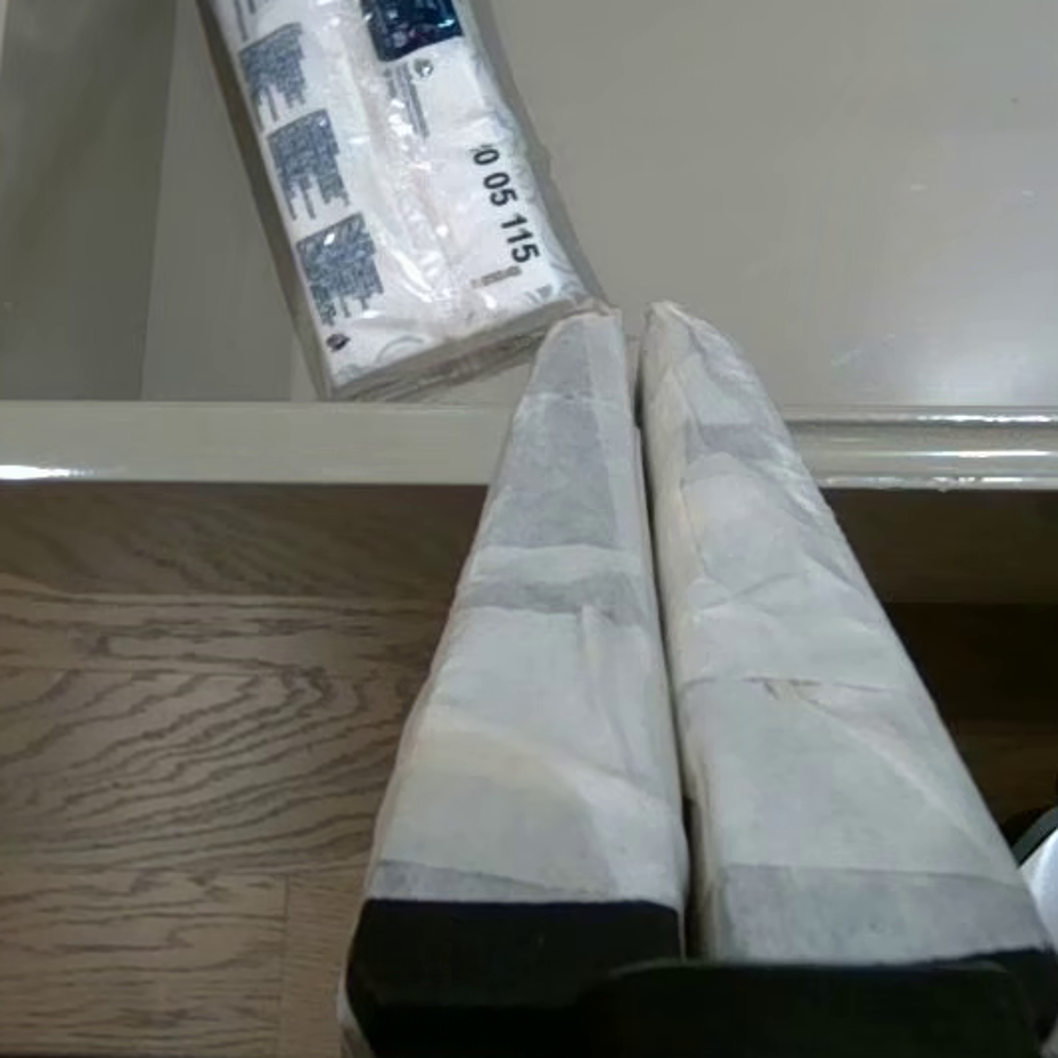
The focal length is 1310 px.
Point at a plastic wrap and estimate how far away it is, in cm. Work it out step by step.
Pixel: (428, 271)
Edge pixels: (266, 193), (511, 110)
Span in the image = sqrt((511 - 266)^2 + (193 - 110)^2) = 259 px
Physical span ≈ 10.1 cm
Depth = focal length * physical span / span in the image = 1310 * 10.1 / 259 = 51.1 cm
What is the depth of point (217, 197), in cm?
54.3
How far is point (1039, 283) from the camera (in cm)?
52.0
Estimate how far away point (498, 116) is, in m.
0.51
